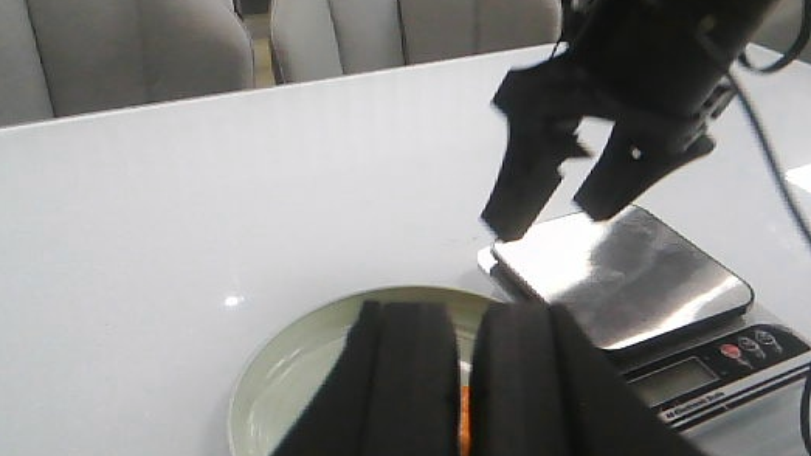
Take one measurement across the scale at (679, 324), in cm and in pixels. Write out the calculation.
Real span: about 18.9 cm
Opposite edges: (547, 222), (758, 396)
Span in pixels = sqrt((758 - 547)^2 + (396 - 222)^2) = 273 px
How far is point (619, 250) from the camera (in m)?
0.540
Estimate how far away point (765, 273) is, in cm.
58.5
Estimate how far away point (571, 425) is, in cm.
8.6
